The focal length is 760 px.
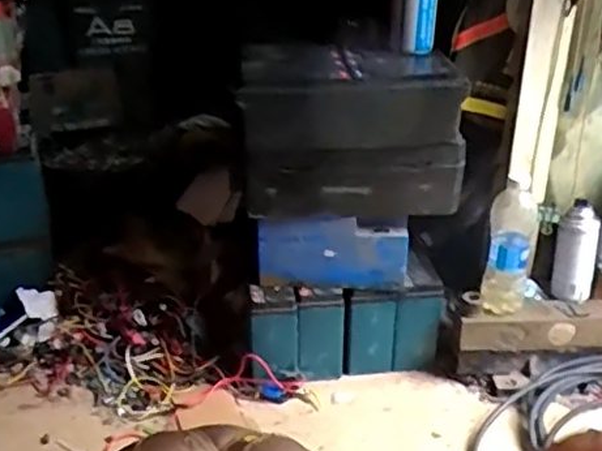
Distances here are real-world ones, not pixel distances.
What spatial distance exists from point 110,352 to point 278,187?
0.450 meters

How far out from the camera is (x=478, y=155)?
48.85 inches

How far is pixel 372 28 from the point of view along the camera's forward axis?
4.496 feet

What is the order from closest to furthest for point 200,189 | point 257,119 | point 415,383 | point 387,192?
point 257,119
point 387,192
point 415,383
point 200,189

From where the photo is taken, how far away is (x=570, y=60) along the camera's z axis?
3.791ft

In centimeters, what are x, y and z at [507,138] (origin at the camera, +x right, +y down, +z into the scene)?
(31.9, -13.4, 120.5)

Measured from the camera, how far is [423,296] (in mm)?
1242

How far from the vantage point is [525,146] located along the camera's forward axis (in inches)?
47.63

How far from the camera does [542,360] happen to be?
125.5 centimetres

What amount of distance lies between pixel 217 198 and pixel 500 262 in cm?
49.4

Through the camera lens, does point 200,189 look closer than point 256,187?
No

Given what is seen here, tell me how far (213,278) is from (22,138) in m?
0.457

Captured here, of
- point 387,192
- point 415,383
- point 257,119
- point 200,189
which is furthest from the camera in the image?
point 200,189

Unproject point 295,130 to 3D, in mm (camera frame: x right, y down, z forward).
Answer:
(-8, -127, 1030)

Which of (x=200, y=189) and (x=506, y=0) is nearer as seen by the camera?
(x=506, y=0)

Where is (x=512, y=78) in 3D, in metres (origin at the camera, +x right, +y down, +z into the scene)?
(0.320, -0.222, 1.182)

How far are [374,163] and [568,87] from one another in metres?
0.331

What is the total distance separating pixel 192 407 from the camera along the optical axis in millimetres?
1189

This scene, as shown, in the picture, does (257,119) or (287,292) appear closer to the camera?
(257,119)

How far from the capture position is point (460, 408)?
1200 millimetres

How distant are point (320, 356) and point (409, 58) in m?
0.494

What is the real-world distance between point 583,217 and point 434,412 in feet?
1.296

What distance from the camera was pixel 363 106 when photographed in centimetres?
103.5
